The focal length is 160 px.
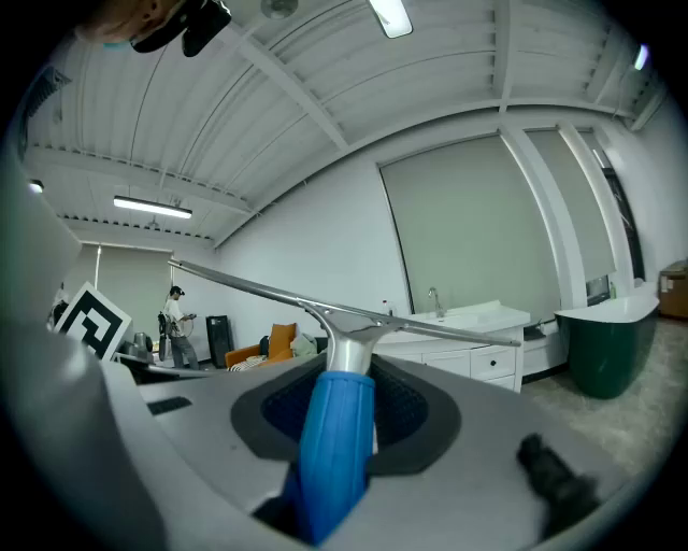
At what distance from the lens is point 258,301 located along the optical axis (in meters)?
2.514

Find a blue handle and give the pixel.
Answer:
(334, 446)

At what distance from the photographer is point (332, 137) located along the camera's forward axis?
1.452 meters

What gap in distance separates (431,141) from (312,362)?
7.667 feet

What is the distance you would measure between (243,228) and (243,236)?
17.6 centimetres

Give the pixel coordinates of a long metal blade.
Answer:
(258, 288)

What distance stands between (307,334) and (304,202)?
176.0 centimetres

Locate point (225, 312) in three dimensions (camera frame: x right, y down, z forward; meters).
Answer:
(-2.793, 0.874, 3.203)

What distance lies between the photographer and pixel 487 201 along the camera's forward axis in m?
1.243

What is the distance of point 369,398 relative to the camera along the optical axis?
0.232 feet

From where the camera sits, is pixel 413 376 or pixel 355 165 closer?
pixel 413 376

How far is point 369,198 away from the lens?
1.677 m

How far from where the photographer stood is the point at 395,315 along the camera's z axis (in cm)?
128.9

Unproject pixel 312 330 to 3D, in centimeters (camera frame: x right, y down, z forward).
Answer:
(-41.5, 69.7, 193.3)

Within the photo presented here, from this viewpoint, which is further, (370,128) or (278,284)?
(278,284)

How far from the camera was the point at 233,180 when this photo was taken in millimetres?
1963

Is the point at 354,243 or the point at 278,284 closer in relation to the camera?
the point at 354,243

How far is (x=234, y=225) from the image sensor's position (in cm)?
281.0

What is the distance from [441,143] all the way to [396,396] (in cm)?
236.5
